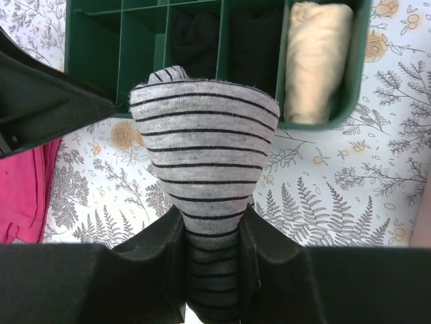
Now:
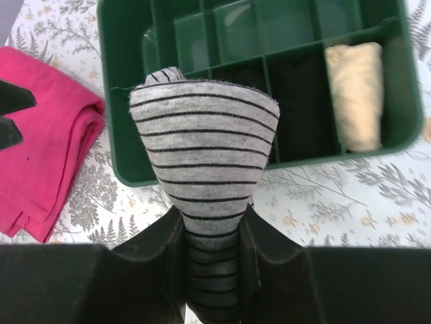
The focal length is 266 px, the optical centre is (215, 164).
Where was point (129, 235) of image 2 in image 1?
[106, 225]
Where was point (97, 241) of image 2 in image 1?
[81, 237]
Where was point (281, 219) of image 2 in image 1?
hidden
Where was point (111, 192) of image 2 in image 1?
[83, 187]
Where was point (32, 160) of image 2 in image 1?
[10, 173]
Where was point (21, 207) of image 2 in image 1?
[9, 218]
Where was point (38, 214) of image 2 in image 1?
[23, 221]
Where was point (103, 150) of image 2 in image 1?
[69, 149]
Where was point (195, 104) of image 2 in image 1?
moved
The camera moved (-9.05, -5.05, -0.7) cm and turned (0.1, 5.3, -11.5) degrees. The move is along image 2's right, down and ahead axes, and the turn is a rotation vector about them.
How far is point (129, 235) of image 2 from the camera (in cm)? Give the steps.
In image 1: (106, 225)
Lens distortion: small
Without the rotation = (106, 225) rotated by (-0.1, -5.3, 11.5) degrees = (65, 202)
Parallax in x = 65 - 129 = -64 px
Pixels from centre = 65 - 215 = -150 px
Depth = (focal length * move right - pixels from centre * move ahead) / parallax = (266 * (-9.05) - (-150) * (-0.7)) / (-64) = (-2407.3 - 105) / (-64) = -2512.3 / (-64) = 39.3 cm
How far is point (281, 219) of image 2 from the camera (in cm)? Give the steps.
In image 1: hidden, so can't triangulate
Estimated depth: about 33.0 cm
